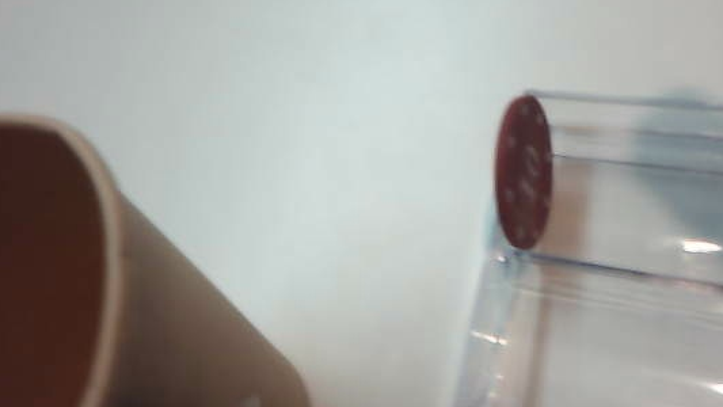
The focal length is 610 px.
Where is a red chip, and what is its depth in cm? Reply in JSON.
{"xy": [524, 153], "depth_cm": 15.0}
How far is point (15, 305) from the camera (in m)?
0.134
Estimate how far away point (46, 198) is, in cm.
11.8
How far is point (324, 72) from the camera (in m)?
0.220
